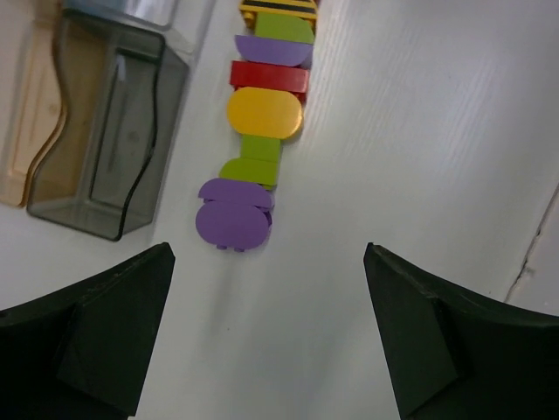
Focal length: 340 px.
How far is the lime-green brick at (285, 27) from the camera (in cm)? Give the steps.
Real size ≈ 4.5 cm
Edge pixels: (256, 24), (312, 31)
Apparent size = √((312 − 256)² + (31 − 24)²) = 56 px
Distance = focal length × real size ÷ apparent size = 340 × 4.5 ÷ 56 = 27.3 cm
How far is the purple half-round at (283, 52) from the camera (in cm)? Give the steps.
Real size ≈ 6.0 cm
Edge pixels: (237, 46), (311, 57)
Apparent size = √((311 − 237)² + (57 − 46)²) = 75 px
Distance = focal length × real size ÷ apparent size = 340 × 6.0 ÷ 75 = 27.2 cm
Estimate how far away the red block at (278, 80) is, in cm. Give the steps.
Real size ≈ 6.3 cm
Edge pixels: (231, 71), (307, 86)
Apparent size = √((307 − 231)² + (86 − 71)²) = 77 px
Distance = focal length × real size ÷ apparent size = 340 × 6.3 ÷ 77 = 27.8 cm
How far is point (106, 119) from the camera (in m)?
0.317
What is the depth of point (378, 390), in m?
0.332
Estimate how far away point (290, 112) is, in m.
0.277
